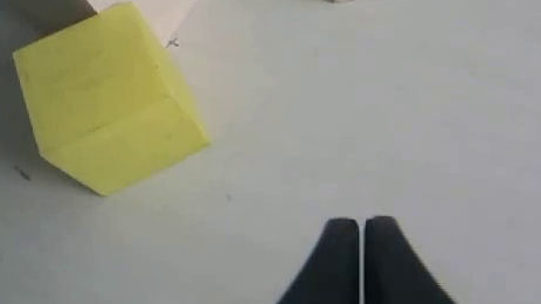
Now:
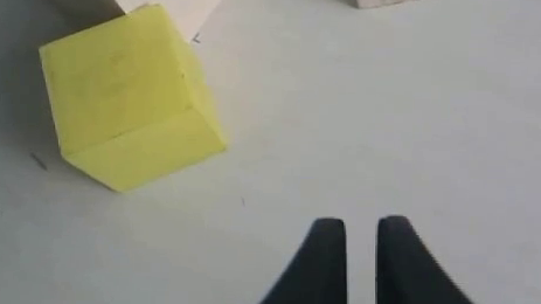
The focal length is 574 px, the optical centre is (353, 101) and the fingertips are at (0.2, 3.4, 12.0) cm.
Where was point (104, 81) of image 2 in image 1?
[78, 77]
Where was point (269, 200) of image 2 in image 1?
[255, 197]
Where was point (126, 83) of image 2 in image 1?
[101, 78]
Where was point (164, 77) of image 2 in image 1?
[138, 70]
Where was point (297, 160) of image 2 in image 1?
[281, 156]
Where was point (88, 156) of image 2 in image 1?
[68, 153]
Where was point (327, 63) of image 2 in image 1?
[305, 58]
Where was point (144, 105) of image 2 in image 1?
[119, 98]
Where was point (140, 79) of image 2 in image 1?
[114, 73]
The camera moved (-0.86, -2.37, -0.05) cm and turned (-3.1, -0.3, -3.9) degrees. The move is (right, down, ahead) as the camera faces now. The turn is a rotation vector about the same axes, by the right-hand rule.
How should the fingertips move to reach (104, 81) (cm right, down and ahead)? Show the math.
Same point in image 1: (78, 77)
Lens distortion: small
With the camera's turn undone = (78, 77) rotated by (3.1, 0.3, 3.9) degrees = (84, 27)
Shift in y = 27 - 81 = -54 px
Pixels from centre = 27 - 101 = -74 px
Depth = (focal length × move down - pixels from centre × move ahead) / shift = (574 × (-2.37) - (-74) × (-0.05)) / (-54) = (-1360.38 - 3.7) / (-54) = -1364.08 / (-54) = 25.3 cm
Right of the camera = (x - centre x) × depth / focal length = (104 - 353) × 25.3 / 574 = -11.0 cm
Down from the camera = (y - centre y) × depth / focal length = (81 - 101) × 25.3 / 574 = -0.9 cm
Offset = (right, down, depth) - fingertips = (-11.0, -0.9, 25.3) - (0.2, 3.4, 12.0) = (-11.2, -4.3, 13.3) cm
Between the fingers? no
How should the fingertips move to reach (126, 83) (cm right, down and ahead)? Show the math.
Same point in image 1: (101, 78)
Lens distortion: small
With the camera's turn undone = (101, 78) rotated by (3.1, 0.3, 3.9) degrees = (107, 30)
Shift in y = 30 - 83 = -53 px
Pixels from centre = 30 - 101 = -71 px
Depth = (focal length × move down - pixels from centre × move ahead) / shift = (574 × (-2.37) - (-71) × (-0.05)) / (-53) = (-1360.38 - 3.55) / (-53) = -1363.93 / (-53) = 25.7 cm
Right of the camera = (x - centre x) × depth / focal length = (126 - 353) × 25.7 / 574 = -10.2 cm
Down from the camera = (y - centre y) × depth / focal length = (83 - 101) × 25.7 / 574 = -0.8 cm
Offset = (right, down, depth) - fingertips = (-10.2, -0.8, 25.7) - (0.2, 3.4, 12.0) = (-10.4, -4.2, 13.7) cm
Between the fingers? no
